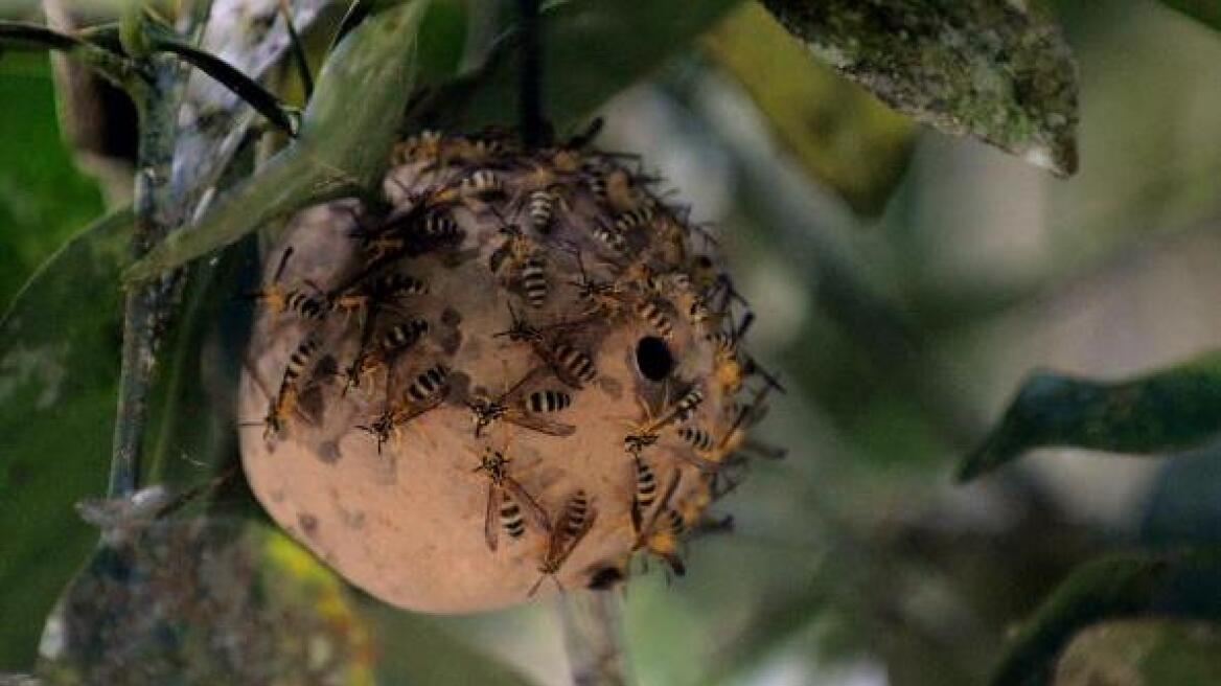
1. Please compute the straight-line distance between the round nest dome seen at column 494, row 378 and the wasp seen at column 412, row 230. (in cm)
2.2 centimeters
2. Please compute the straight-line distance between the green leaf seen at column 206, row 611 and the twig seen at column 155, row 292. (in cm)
4.5 centimeters
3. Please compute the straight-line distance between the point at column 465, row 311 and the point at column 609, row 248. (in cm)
2.1 centimeters
